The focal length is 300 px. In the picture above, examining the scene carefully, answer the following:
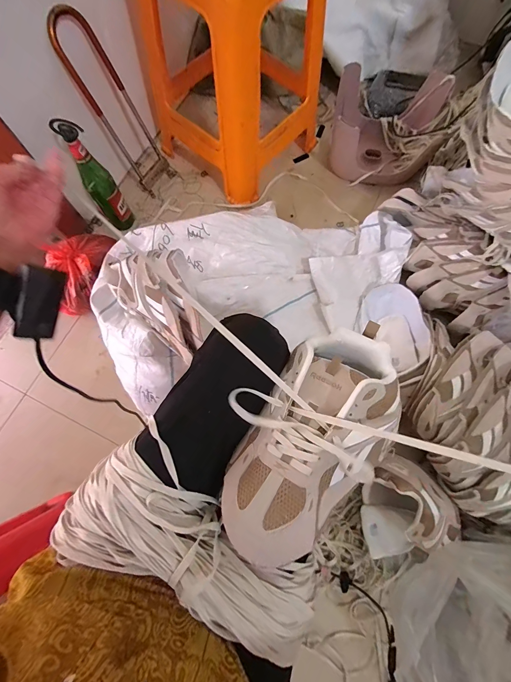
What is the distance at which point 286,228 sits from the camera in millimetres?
781

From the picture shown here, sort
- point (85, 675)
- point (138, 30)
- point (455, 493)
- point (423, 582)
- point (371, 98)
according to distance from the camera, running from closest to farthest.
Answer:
1. point (85, 675)
2. point (423, 582)
3. point (455, 493)
4. point (138, 30)
5. point (371, 98)

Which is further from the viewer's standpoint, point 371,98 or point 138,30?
point 371,98

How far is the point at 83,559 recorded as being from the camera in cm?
30.9

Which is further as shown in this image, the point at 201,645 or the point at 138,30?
the point at 138,30

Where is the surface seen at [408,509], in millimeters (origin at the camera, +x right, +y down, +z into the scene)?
(304, 333, 588)

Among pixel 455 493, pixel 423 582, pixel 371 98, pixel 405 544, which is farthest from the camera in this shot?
pixel 371 98

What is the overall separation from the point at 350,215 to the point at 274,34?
56.4 cm

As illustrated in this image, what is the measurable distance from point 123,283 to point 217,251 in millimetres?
248

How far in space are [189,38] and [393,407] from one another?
1.16 meters

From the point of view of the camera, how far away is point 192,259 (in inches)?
28.63

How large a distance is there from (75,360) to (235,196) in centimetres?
61.2

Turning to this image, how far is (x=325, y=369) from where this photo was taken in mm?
348

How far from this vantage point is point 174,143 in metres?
0.92

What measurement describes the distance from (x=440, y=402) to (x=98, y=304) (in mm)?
713

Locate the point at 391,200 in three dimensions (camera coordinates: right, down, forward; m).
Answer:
(0.342, -0.352, 0.746)

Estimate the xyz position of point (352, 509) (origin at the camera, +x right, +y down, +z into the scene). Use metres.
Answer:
(0.214, 0.372, 0.656)

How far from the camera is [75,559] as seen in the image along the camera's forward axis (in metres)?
0.31

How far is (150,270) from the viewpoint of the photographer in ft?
1.76

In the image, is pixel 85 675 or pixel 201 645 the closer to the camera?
pixel 85 675

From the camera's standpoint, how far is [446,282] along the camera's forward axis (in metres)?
0.70

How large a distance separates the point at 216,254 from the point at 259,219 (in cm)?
15.2

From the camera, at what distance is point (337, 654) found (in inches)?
23.18
